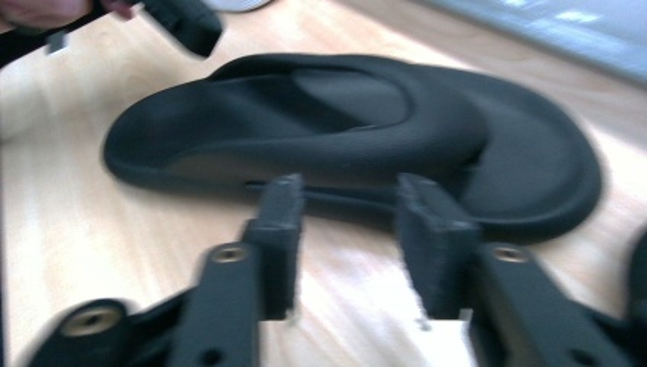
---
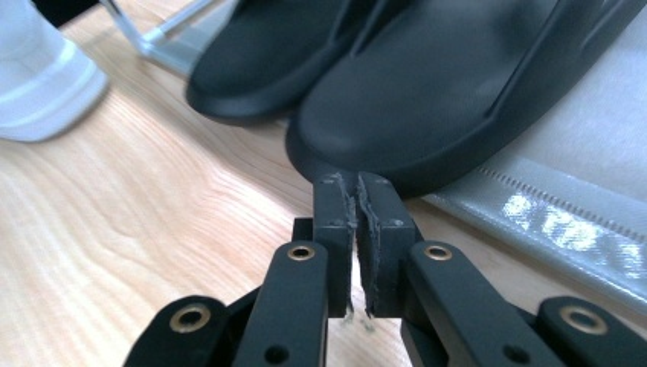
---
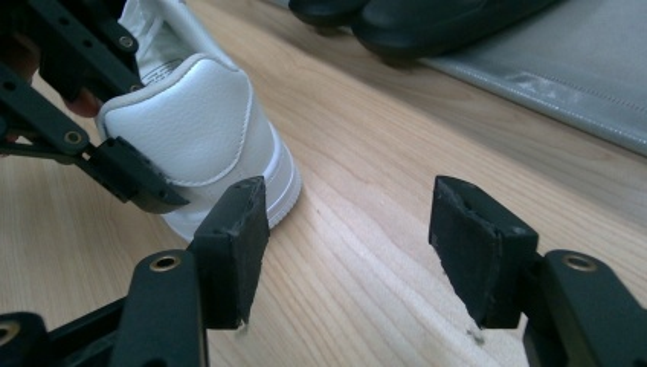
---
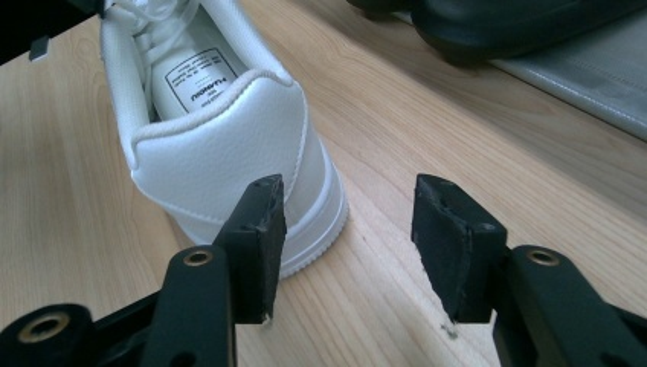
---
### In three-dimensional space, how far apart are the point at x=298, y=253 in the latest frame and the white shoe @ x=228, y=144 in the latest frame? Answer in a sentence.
They're about 0.070 m apart.

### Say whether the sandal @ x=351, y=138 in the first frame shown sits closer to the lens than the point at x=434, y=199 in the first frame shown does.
No.

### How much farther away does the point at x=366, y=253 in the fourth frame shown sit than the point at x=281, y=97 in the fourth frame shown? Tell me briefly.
0.054 m.

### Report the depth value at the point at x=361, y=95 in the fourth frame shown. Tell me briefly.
0.229 m or so.

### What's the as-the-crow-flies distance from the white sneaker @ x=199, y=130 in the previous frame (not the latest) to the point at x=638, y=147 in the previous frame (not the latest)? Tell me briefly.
Around 0.216 m.

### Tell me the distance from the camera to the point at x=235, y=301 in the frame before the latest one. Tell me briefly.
Close to 0.073 m.

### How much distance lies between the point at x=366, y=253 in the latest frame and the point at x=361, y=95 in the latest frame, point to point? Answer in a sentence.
I'd say 0.114 m.

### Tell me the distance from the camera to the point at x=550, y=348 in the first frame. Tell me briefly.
About 0.047 m from the camera.

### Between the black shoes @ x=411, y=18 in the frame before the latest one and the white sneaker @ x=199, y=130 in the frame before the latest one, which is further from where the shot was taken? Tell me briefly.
The black shoes, I'd say.

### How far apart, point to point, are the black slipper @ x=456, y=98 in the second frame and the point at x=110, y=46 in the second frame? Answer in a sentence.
My estimate is 0.327 m.

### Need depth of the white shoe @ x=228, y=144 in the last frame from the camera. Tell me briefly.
Estimated at 0.106 m.

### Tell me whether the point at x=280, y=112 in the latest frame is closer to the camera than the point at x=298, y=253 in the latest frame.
Yes.

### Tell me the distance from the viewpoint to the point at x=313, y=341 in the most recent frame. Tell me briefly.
Somewhere near 0.149 m.

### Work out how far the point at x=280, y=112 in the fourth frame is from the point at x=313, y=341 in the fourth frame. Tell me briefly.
~0.102 m

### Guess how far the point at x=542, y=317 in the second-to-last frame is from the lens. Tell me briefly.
0.066 m, roughly.

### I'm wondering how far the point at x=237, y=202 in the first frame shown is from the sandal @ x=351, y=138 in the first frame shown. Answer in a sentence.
They're about 0.097 m apart.

